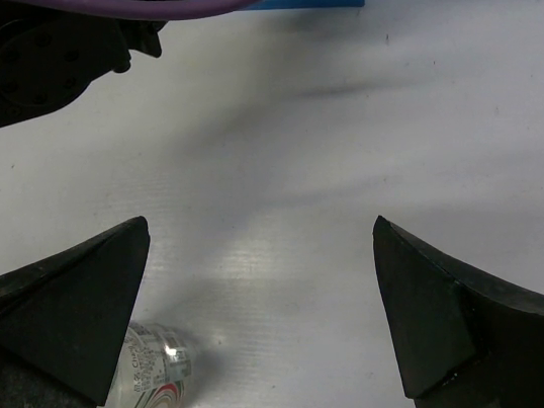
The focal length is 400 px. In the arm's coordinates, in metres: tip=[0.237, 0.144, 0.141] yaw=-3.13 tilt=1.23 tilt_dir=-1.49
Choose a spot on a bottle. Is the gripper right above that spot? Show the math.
Bottle: pixel (151, 384)
Going straight down, the gripper lands at: (308, 272)
Offset right in the picture ≈ -0.072 m
Offset up in the picture ≈ -0.062 m
Picture right, in the arm's axes = (cos(yaw), sin(yaw)) = (cos(-3.13), sin(-3.13)) = (-1.000, -0.012)
Picture up, in the arm's axes = (-sin(yaw), cos(yaw)) = (0.012, -1.000)
Move = offset right × picture right + offset up × picture up = -0.072 × (-1.000, -0.012) + (-0.062) × (0.012, -1.000) = (0.071, 0.063) m
Goal = tip + move = (0.237, 0.144) + (0.071, 0.063) = (0.308, 0.207) m
Distance to move = √(0.071² + 0.063²) = 0.095 m
Lined up (within 0.02 m)? 0.095 ≥ 0.02, so no
